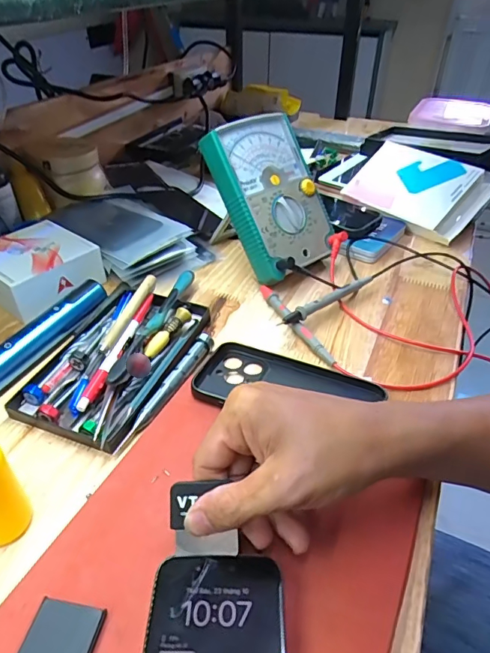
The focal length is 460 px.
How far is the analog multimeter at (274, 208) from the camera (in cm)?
49.0
